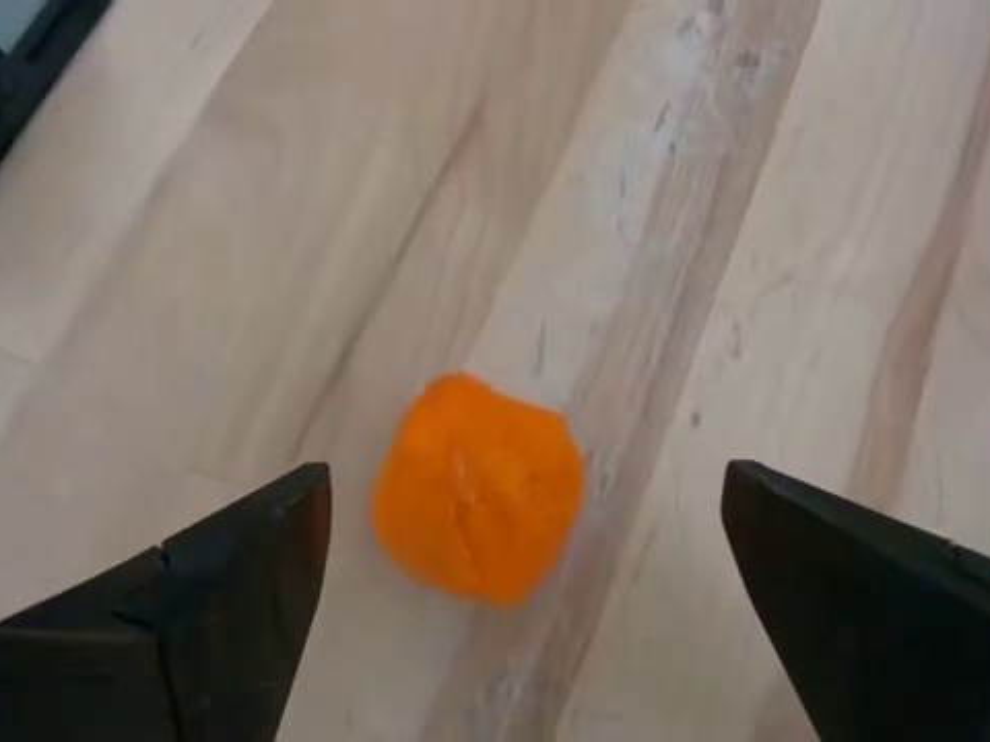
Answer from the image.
1. Exceeds 7.5 cm in width: the small orange fruit? Return a boolean.
False
